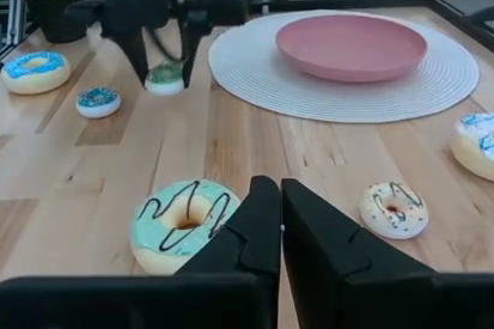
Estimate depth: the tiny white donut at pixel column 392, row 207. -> Its depth is about 289 mm.
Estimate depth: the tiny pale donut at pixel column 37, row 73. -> Its depth is about 473 mm.
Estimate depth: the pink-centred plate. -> Its depth is about 544 mm.
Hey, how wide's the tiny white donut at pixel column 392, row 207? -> 46 mm or so.
